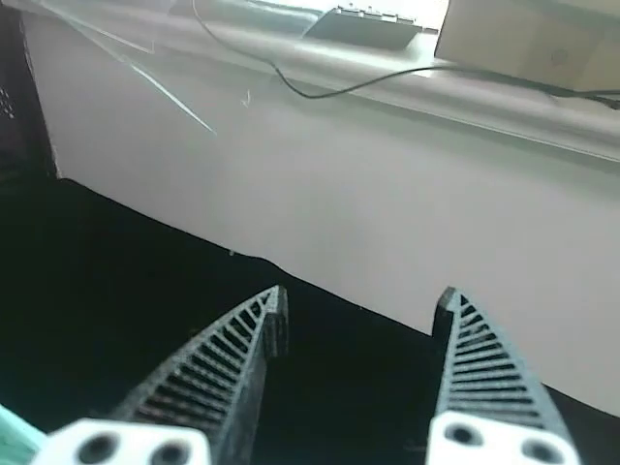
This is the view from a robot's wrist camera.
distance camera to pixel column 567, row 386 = 42.6 cm.
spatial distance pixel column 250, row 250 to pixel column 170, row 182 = 13.9 cm.
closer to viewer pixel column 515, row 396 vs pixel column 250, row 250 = Pixel column 515, row 396.
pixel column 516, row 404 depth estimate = 8.5 cm.
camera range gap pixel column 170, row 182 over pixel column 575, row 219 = 22.4 cm.
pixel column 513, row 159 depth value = 34.5 cm.
